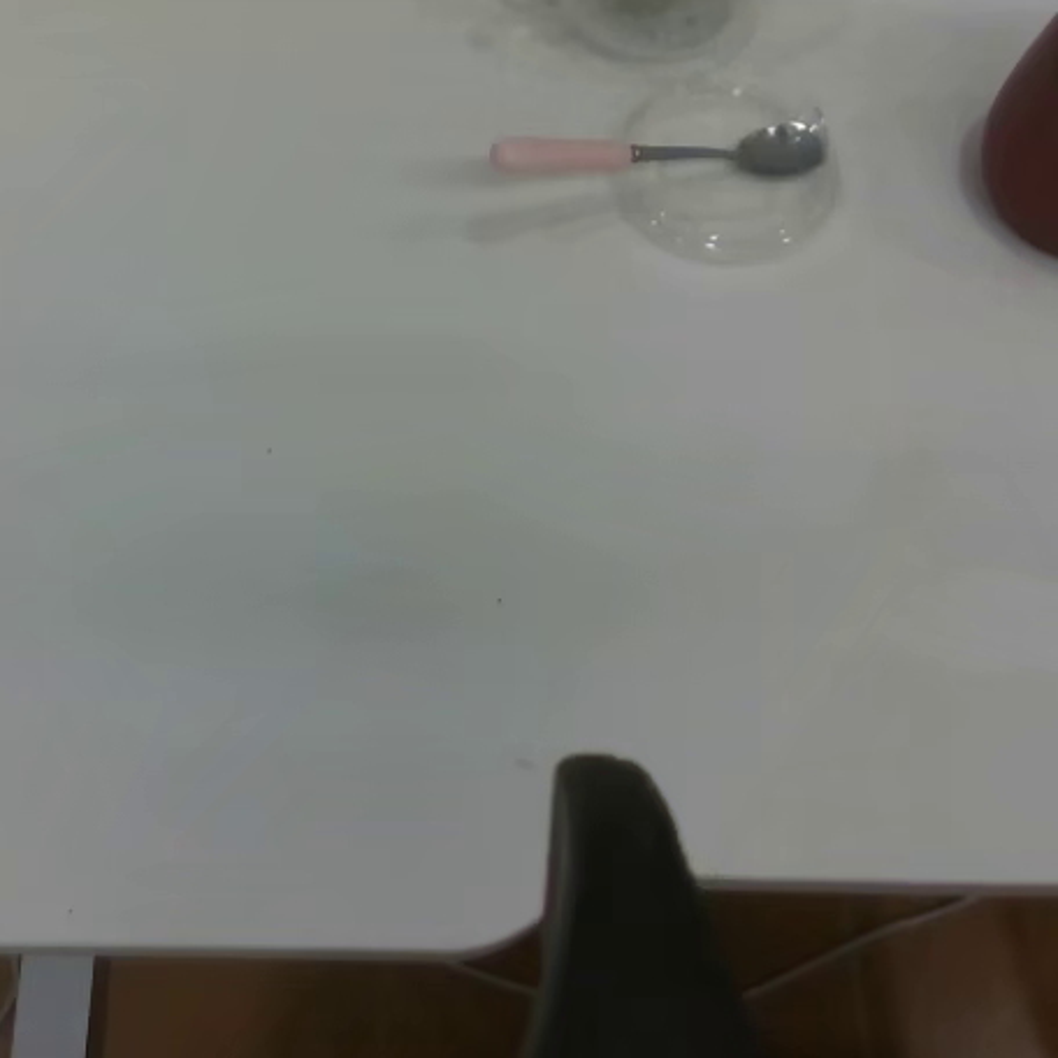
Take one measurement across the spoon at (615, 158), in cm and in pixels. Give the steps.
True size ~ 13.1 cm
Edges: (495, 167), (826, 144)
Size in the image = sqrt((826 - 495)**2 + (167 - 144)**2) = 332 px
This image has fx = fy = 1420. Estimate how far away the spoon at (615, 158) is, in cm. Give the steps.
Depth = focal length * true size / size in the image = 1420 * 13.1 / 332 = 56.0 cm
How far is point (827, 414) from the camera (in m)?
0.525
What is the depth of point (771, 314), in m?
0.544
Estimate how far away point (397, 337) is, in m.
0.541
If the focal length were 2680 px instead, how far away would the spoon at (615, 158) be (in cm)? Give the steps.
Depth = focal length * true size / size in the image = 2680 * 13.1 / 332 = 105.7 cm
